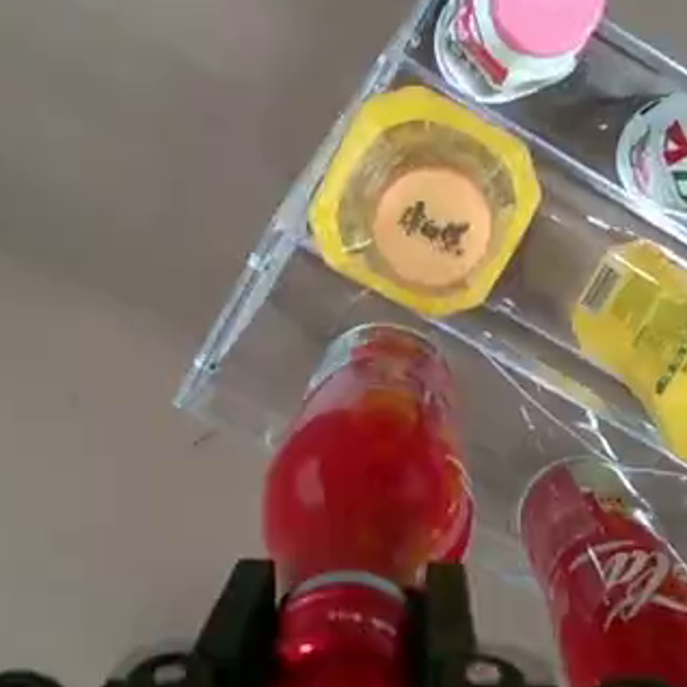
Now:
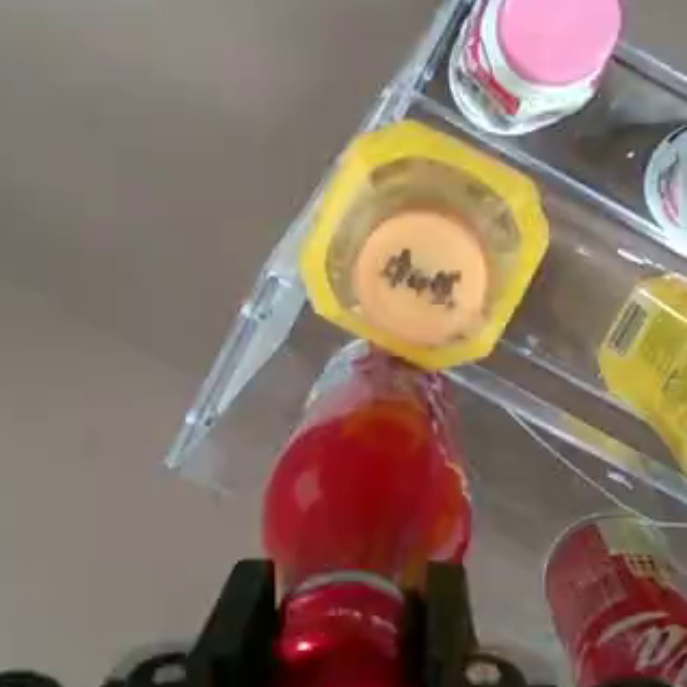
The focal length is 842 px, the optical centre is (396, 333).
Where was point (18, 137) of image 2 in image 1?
[8, 90]
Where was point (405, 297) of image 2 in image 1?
[418, 244]
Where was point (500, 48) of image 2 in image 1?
[491, 19]
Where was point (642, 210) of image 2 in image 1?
[615, 179]
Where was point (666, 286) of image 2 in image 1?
[637, 250]
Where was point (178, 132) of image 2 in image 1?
[168, 91]
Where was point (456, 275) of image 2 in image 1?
[465, 226]
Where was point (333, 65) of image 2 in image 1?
[322, 30]
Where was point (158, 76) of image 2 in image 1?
[150, 34]
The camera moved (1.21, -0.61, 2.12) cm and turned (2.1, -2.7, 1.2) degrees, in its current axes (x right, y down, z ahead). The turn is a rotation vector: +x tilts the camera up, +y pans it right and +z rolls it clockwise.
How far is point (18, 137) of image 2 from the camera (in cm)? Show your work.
Match in image 1: (8, 90)
Lens distortion: small
Corrected for the turn = (8, 90) rotated by (-2.1, 2.7, -1.2) degrees = (54, 135)
Disparity in x = 54 - 18 = 36 px
Pixels from centre = 54 - 396 = -342 px
Depth = (focal length × move right - pixels from centre × move ahead) / disparity = (842 × 1.21 - (-342) × 2.12) / 36 = (1018.82 - (-725.04)) / 36 = 1743.86 / 36 = 48.4 cm
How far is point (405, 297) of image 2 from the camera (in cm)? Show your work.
Match in image 1: (418, 244)
Lens distortion: small
Corrected for the turn = (418, 244) rotated by (-2.1, 2.7, -1.2) degrees = (456, 274)
Disparity in x = 456 - 405 = 51 px
Pixels from centre = 456 - 396 = 60 px
Depth = (focal length × move right - pixels from centre × move ahead) / disparity = (842 × 1.21 - 60 × 2.12) / 51 = (1018.82 - 127.2) / 51 = 891.62 / 51 = 17.5 cm
